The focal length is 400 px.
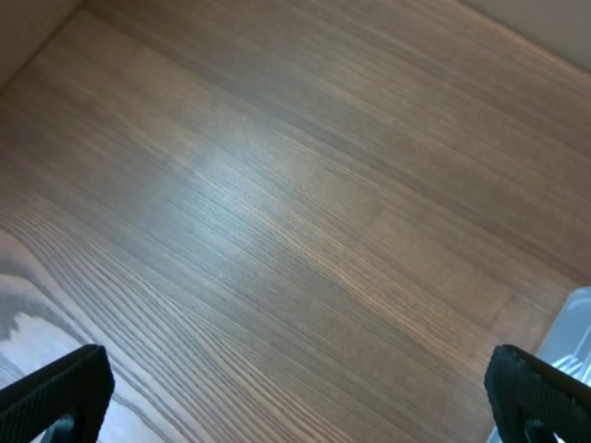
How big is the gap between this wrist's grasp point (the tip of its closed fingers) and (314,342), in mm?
335

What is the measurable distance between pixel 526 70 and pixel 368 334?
1.210 feet

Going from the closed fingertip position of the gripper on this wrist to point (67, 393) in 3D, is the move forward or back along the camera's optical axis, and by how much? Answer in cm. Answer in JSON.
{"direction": "back", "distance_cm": 1.7}

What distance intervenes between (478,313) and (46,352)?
1.508ft

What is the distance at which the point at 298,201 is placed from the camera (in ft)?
1.482

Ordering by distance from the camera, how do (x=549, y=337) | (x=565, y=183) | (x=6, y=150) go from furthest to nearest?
(x=6, y=150), (x=565, y=183), (x=549, y=337)

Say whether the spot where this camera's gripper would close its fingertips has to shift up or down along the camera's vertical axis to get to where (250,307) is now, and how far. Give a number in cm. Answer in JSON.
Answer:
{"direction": "down", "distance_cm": 5.7}

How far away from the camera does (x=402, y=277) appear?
427mm

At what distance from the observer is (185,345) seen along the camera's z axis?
42.1 centimetres

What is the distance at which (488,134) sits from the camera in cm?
46.0

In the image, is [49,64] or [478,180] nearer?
[478,180]

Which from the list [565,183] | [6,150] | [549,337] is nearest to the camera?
[549,337]

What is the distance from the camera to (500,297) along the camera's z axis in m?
0.418

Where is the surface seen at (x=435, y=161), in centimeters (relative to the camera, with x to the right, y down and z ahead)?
(16.1, -6.8, 45.5)

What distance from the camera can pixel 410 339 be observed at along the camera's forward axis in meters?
0.413

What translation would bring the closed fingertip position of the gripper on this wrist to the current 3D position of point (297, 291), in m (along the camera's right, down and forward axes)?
(0.001, 0.041, 0.334)

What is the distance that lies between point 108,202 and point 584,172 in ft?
1.785

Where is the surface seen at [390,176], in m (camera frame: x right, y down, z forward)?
(0.109, -0.051, 0.454)

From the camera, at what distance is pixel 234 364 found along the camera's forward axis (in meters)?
0.415

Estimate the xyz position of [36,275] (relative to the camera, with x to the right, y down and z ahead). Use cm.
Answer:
(-28.7, 6.0, 44.6)

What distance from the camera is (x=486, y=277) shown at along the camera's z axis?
423mm

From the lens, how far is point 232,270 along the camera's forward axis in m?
0.437

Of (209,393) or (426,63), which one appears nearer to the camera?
(209,393)

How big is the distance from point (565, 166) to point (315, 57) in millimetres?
320

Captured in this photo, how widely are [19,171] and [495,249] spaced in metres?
0.554

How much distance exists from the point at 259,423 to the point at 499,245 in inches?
12.42

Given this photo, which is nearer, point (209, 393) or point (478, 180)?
point (209, 393)
